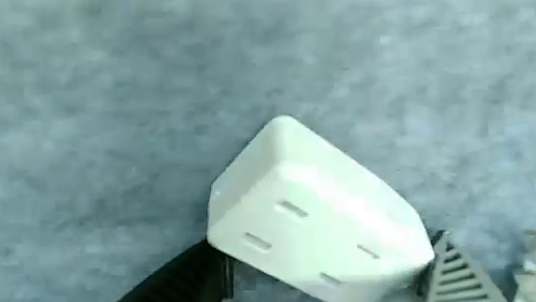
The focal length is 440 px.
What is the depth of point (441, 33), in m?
0.096
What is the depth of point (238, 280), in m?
0.134
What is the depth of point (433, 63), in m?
0.100
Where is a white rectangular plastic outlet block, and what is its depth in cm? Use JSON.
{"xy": [298, 211], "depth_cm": 10.1}
